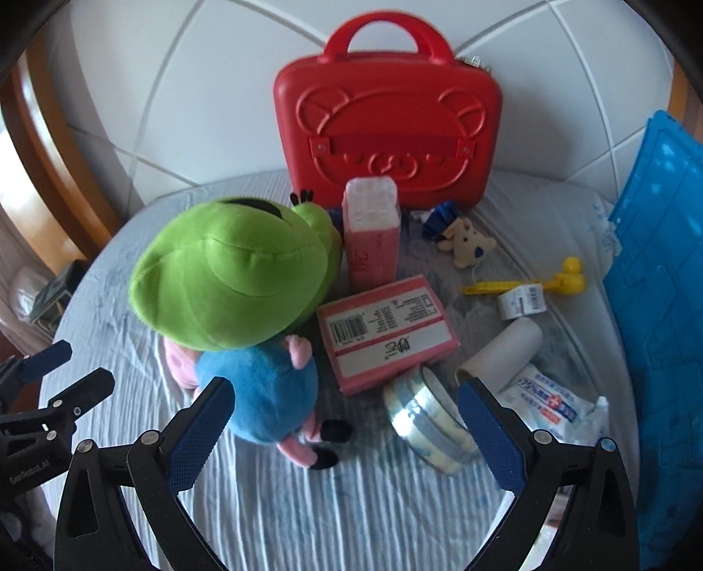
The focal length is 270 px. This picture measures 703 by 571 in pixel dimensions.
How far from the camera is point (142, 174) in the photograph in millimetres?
465

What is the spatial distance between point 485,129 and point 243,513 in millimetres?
499

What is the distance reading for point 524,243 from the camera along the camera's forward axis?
334mm

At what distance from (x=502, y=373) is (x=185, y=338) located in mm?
257

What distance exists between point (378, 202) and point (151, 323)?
0.677 feet

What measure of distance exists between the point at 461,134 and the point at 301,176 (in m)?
0.21

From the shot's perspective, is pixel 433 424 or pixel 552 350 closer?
pixel 433 424

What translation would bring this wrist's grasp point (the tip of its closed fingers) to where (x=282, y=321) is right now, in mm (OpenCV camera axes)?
(-41, -22, 39)

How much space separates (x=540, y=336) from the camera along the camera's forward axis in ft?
0.73

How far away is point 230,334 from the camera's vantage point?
0.15 metres

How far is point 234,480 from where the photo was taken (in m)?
0.21

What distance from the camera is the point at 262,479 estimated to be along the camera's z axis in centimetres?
20.7

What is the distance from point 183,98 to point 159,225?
269 millimetres

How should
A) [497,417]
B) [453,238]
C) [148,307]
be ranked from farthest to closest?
[453,238]
[148,307]
[497,417]

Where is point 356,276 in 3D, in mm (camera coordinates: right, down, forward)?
(10, -20, 250)

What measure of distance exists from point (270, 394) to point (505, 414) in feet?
0.49

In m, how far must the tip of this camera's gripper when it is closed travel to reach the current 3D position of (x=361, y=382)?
0.09

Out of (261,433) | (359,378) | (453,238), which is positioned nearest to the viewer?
(261,433)

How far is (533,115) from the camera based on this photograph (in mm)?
353

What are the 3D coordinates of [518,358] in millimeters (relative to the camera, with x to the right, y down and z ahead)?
(166, 57, 219)

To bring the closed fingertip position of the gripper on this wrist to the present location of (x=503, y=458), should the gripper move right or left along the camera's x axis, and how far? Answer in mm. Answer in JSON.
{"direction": "right", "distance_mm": 49}

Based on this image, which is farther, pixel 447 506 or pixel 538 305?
pixel 538 305

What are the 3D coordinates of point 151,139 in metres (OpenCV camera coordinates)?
(-0.423, -0.346, 0.398)

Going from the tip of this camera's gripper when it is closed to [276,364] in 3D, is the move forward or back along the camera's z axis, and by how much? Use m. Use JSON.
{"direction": "forward", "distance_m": 0.052}

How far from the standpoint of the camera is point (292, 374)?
0.19m

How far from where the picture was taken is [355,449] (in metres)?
0.22

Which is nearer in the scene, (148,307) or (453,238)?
(148,307)
